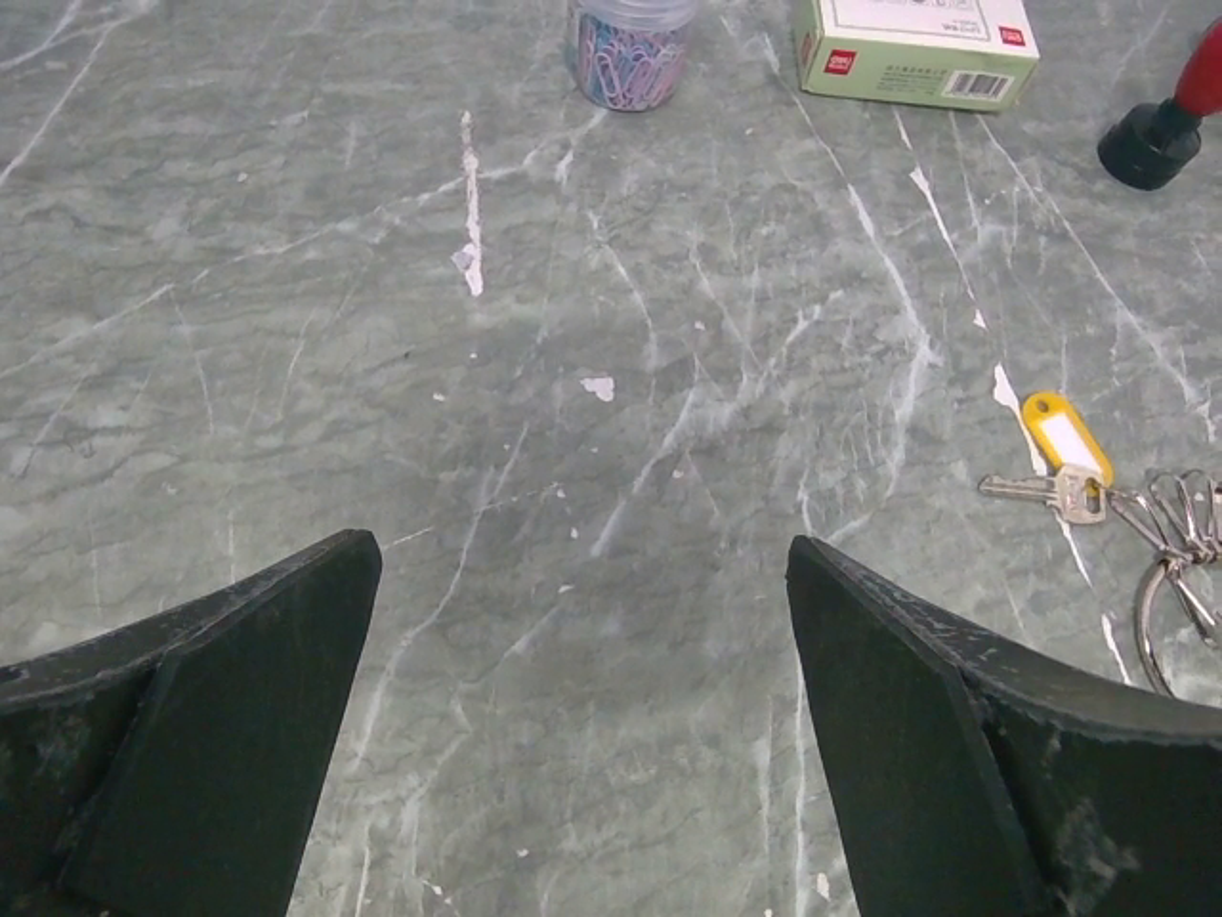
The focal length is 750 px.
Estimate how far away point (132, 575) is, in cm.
24.6
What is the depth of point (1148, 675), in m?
0.279
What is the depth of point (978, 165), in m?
0.382
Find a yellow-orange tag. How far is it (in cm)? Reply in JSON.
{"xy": [1054, 425], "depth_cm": 31.6}
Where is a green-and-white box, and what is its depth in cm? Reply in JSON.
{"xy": [919, 52], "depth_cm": 36.2}
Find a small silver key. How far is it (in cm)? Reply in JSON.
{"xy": [1072, 491], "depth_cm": 30.6}
